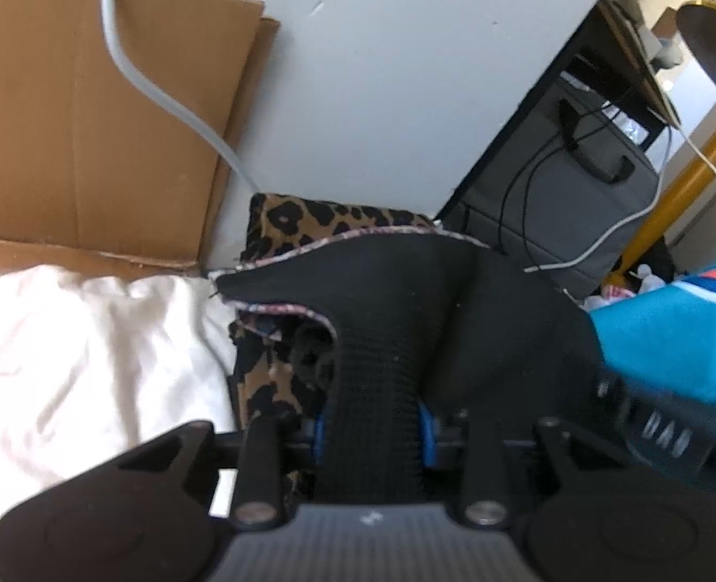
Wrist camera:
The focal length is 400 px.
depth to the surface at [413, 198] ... 35.8 centimetres
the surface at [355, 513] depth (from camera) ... 6.0 centimetres
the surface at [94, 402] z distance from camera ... 17.9 centimetres
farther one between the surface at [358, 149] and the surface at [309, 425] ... the surface at [358, 149]
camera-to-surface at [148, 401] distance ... 19.8 centimetres
